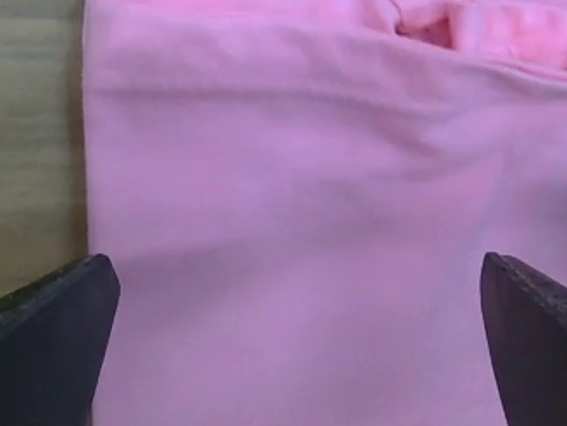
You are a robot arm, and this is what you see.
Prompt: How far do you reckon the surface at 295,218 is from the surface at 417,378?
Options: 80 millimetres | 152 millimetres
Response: 80 millimetres

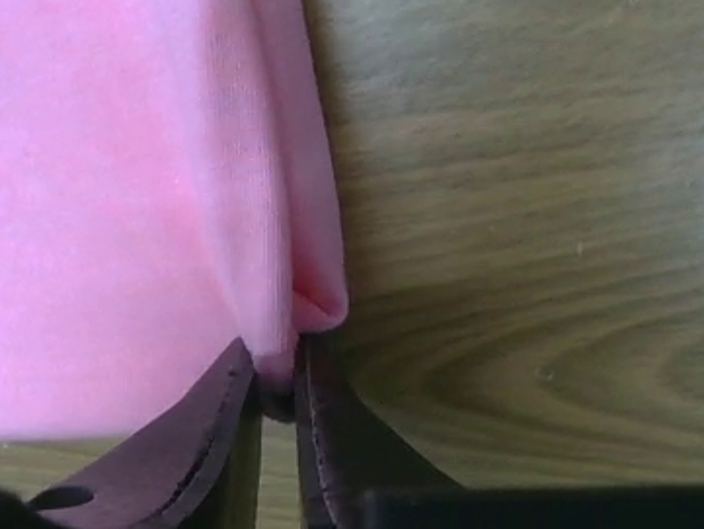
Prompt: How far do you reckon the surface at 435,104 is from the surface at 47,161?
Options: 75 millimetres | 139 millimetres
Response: 75 millimetres

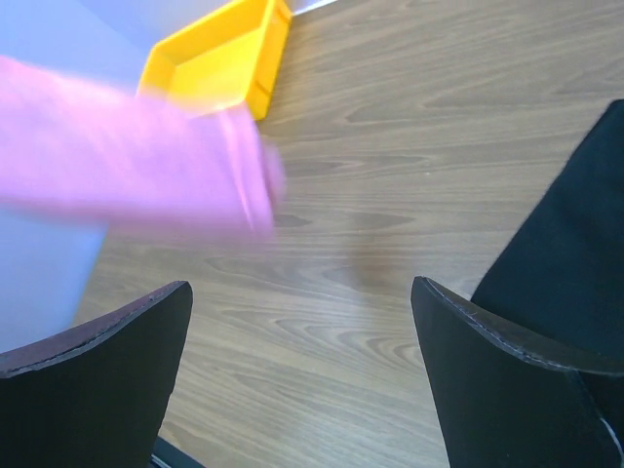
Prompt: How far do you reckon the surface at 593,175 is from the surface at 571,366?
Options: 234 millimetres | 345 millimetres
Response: 234 millimetres

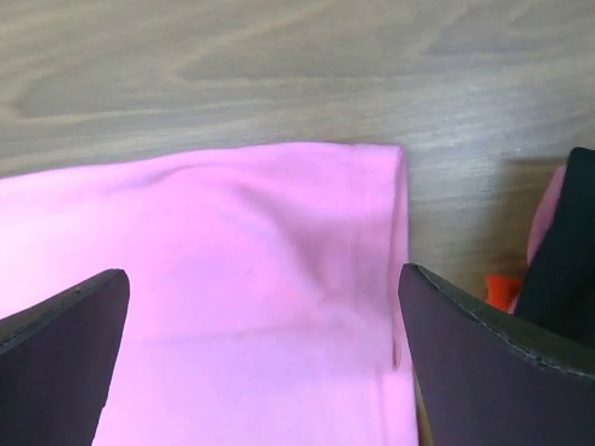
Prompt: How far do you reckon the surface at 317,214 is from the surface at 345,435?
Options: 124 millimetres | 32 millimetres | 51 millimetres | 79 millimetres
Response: 124 millimetres

